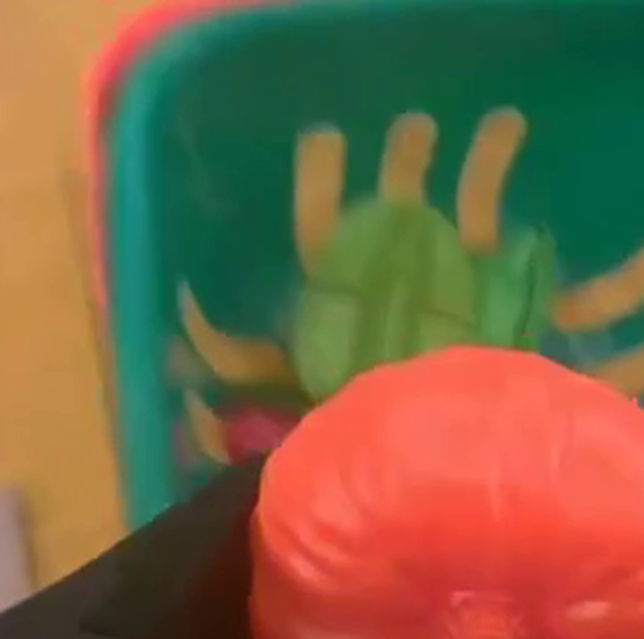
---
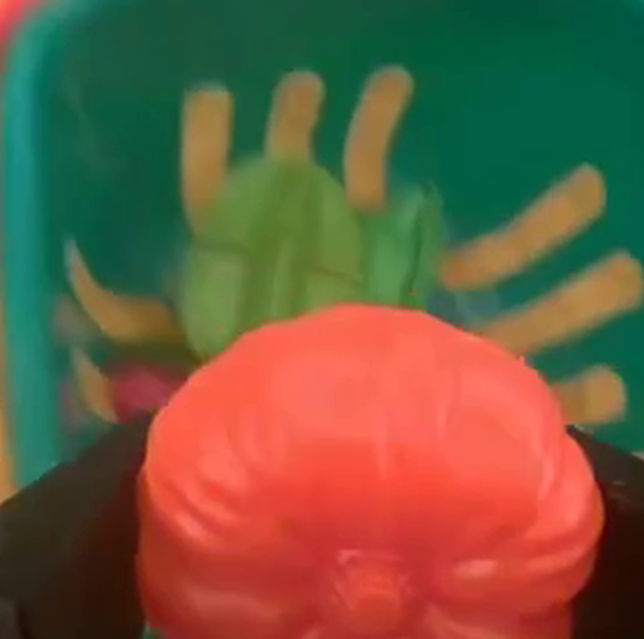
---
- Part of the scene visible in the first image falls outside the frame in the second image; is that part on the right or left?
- Left
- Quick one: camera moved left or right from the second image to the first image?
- Left
